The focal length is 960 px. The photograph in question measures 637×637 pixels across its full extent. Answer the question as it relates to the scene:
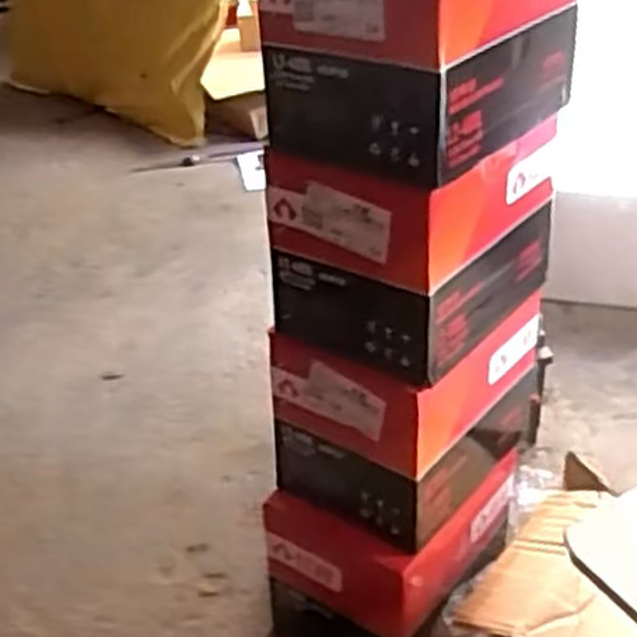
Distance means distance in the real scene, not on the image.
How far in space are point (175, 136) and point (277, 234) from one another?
5.392 ft

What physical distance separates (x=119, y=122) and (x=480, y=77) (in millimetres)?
2019

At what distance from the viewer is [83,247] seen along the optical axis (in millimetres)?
2070

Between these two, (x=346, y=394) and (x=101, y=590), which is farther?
(x=101, y=590)

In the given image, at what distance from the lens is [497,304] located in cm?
96.6

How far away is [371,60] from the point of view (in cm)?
76.2

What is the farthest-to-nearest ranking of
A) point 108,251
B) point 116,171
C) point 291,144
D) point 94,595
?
point 116,171, point 108,251, point 94,595, point 291,144

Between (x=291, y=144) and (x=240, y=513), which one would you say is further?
(x=240, y=513)

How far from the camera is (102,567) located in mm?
1270

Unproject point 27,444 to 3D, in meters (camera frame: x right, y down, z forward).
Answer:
(-0.460, 0.199, 1.504)

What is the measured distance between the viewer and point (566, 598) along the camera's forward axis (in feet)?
3.311

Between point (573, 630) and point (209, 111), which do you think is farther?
point (209, 111)

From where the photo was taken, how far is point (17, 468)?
1.441m

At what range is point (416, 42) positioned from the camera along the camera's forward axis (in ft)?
2.359

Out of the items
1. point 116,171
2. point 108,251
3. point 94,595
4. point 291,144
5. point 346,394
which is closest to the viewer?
point 291,144

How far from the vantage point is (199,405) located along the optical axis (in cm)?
153.9

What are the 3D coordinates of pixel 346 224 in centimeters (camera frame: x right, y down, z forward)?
(2.5, -8.4, 85.5)

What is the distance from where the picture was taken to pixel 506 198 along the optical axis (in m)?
0.908

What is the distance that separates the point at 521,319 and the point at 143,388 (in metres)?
0.772

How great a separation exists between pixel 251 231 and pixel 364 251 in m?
1.202

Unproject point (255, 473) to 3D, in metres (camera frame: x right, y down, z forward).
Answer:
(-0.092, 0.225, 1.406)

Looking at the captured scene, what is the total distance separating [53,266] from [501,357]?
1181 mm

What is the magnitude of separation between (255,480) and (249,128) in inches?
48.14
